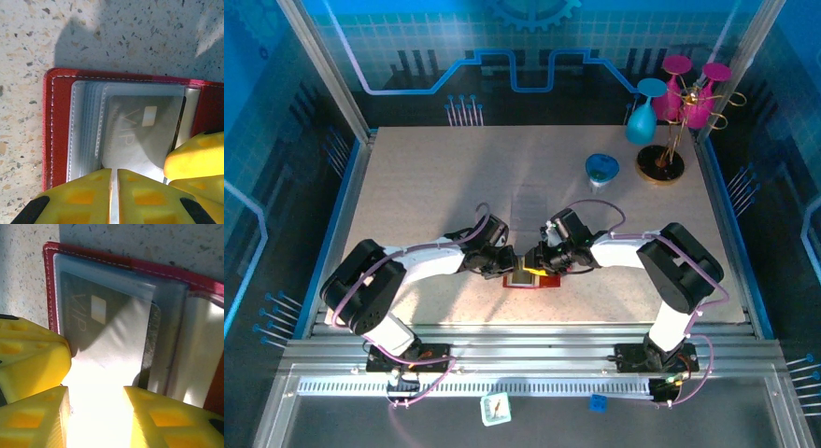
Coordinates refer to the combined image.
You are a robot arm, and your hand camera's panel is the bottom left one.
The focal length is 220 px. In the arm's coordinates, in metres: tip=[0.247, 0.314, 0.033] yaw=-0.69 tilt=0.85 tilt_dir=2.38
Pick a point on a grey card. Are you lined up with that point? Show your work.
Grey card: pixel (102, 330)
Where the gripper would land, going straight down: (115, 383)
Error right in the image ≈ -0.006 m
Error up in the image ≈ 0.026 m
Image right, in the arm's axes = (cos(yaw), sin(yaw)) = (cos(-0.69), sin(-0.69)) = (0.771, -0.637)
Image up, in the arm's axes = (-sin(yaw), cos(yaw)) = (0.637, 0.771)
Move = error right × image right + error up × image up = -0.006 × (0.771, -0.637) + 0.026 × (0.637, 0.771) = (0.012, 0.024) m
Goal = tip + move = (0.247, 0.314) + (0.012, 0.024) = (0.259, 0.338) m
Length of the move = √(0.012² + 0.024²) = 0.027 m
Lined up (within 0.02 m)? 0.027 ≥ 0.02, so no
